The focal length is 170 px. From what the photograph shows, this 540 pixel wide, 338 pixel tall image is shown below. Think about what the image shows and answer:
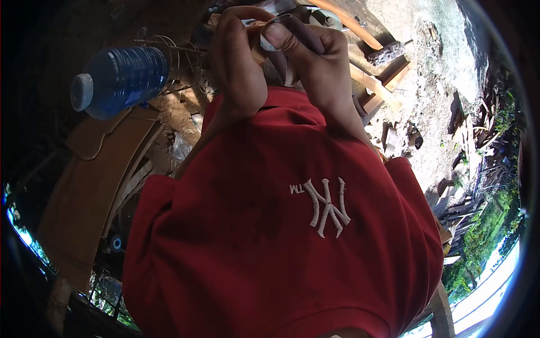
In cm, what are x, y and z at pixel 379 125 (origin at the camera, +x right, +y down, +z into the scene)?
(105.1, -44.4, 133.5)

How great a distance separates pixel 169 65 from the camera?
1.803 feet

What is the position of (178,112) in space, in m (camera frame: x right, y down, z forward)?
(-0.743, -0.495, 1.227)

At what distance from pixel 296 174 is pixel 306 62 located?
10.1 centimetres

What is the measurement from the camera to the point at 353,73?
19.65 inches

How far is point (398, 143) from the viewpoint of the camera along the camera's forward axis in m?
1.471

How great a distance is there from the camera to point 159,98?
115.0 centimetres

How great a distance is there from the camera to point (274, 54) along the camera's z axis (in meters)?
0.163

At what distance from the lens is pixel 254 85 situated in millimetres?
132

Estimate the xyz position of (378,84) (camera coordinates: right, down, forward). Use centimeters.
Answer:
(44.6, -35.5, 52.1)

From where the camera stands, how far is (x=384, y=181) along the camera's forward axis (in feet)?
0.489

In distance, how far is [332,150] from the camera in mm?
167

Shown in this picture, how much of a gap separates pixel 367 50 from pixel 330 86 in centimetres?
62.9

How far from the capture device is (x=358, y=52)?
0.480 meters
